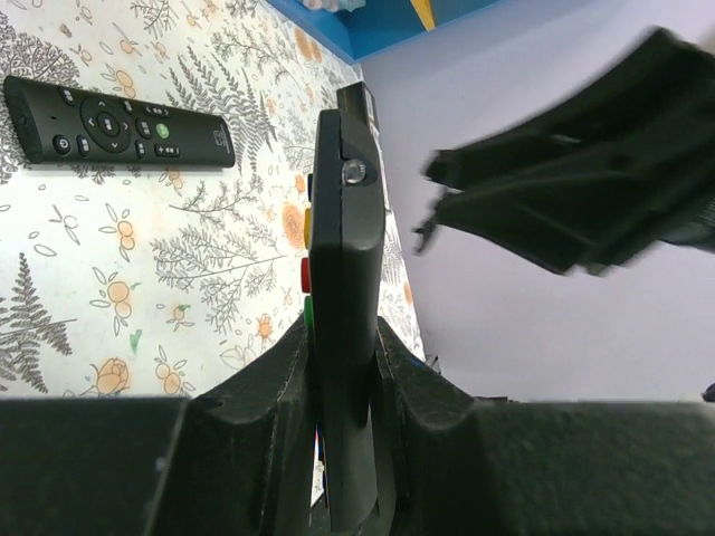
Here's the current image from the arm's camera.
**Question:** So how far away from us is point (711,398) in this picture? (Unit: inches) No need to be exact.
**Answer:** 16 inches.

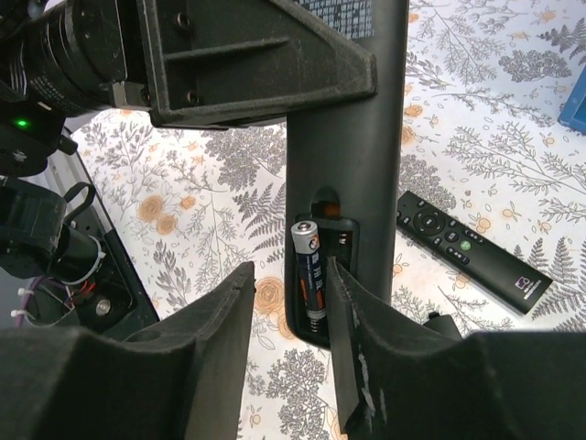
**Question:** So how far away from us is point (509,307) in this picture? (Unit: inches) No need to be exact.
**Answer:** 12 inches.

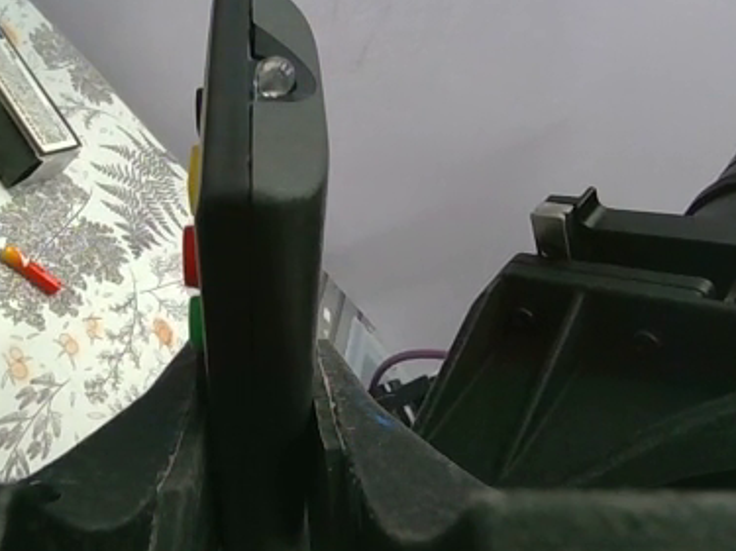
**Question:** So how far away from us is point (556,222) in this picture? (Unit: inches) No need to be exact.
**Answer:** 8 inches.

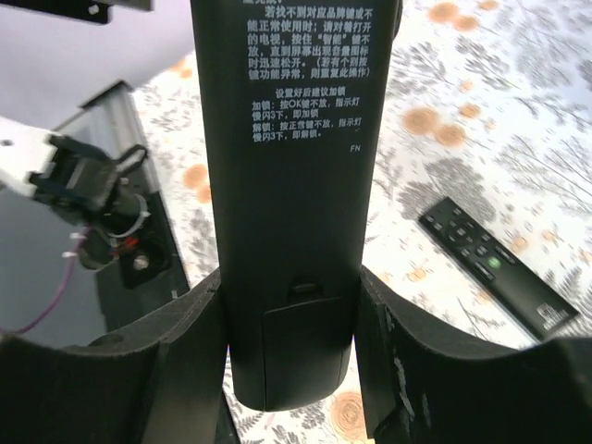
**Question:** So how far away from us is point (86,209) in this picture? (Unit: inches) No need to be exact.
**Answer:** 16 inches.

